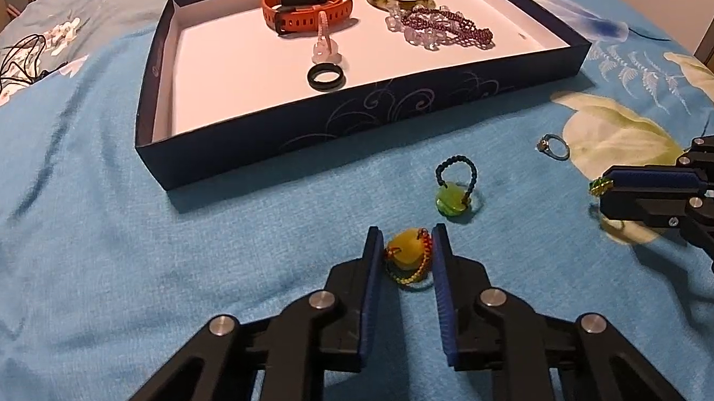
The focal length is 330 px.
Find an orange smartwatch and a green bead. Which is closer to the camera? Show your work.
Orange smartwatch: pixel (292, 15), depth ≈ 21.5 cm
Green bead: pixel (451, 203), depth ≈ 14.4 cm
Compare the depths: 14.4 < 21.5
Answer: green bead
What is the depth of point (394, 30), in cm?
24.4
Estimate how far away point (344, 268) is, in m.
0.10
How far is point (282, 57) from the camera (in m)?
0.21
